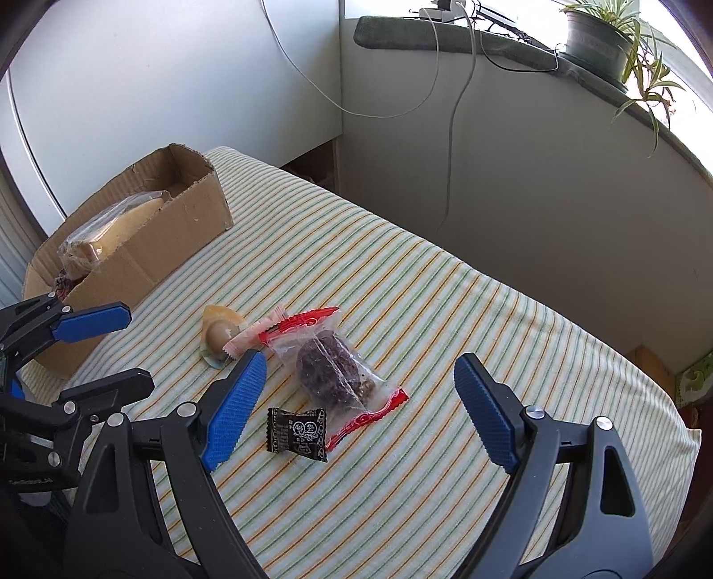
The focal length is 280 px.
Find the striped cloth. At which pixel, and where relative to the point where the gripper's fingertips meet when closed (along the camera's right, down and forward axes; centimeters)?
(445, 311), offset (6.1, -1.5, 5.8)

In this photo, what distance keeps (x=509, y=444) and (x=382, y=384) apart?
3.69 inches

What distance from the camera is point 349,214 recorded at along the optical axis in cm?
24.7

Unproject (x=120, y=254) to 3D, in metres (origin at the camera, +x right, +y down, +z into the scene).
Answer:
(-0.179, -0.020, 0.151)

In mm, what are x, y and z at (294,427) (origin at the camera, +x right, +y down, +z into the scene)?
(-32, 75, 125)

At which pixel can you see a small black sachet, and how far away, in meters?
(296, 430), 0.124 meters

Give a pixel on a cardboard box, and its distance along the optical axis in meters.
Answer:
(147, 263), 0.179 meters

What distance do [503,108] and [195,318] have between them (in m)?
0.514

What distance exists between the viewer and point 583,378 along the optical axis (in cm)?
14.5

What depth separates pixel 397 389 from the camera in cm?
15.0

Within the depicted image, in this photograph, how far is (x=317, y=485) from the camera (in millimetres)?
122

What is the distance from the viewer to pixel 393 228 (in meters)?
0.237

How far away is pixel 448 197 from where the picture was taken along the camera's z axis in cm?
54.6

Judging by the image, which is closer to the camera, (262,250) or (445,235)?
(262,250)

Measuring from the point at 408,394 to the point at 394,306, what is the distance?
0.205 feet

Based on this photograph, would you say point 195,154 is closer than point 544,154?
Yes

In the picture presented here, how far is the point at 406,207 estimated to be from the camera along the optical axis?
645 mm

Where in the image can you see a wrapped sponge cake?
(111, 222)

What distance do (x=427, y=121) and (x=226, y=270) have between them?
0.463 m

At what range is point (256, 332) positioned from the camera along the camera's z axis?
0.161m

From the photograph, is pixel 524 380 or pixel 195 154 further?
pixel 195 154
